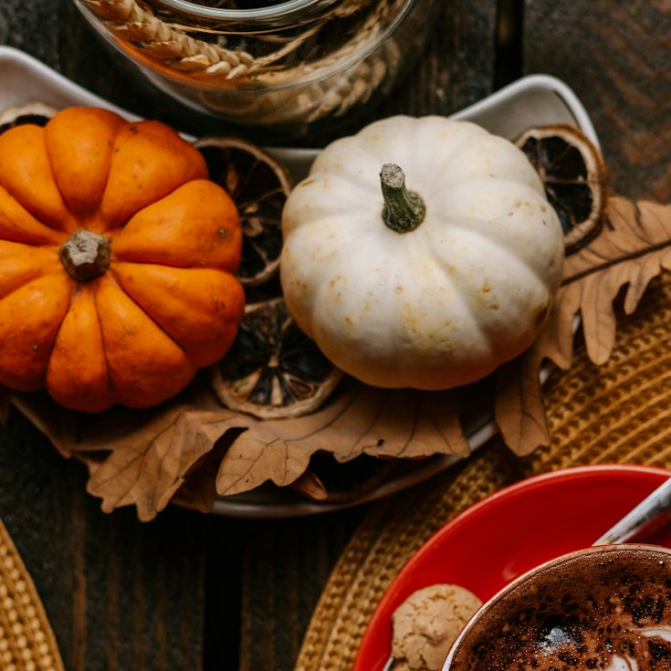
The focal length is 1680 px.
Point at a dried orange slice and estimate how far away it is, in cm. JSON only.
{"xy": [251, 201], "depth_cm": 52.2}
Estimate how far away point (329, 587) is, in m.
0.526
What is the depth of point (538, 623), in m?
0.460
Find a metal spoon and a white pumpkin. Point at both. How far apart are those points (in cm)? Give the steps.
Metal spoon: at (636, 522), depth ~ 49.5 cm
White pumpkin: at (421, 253), depth ~ 48.7 cm
Gap across the image ~ 10.1 cm
Depth gap = 49.5 - 48.7 = 0.8 cm
Distance = sqrt(gap across the image**2 + depth gap**2) = sqrt(10.1**2 + 0.8**2) = 10.1 cm
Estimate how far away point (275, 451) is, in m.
0.501
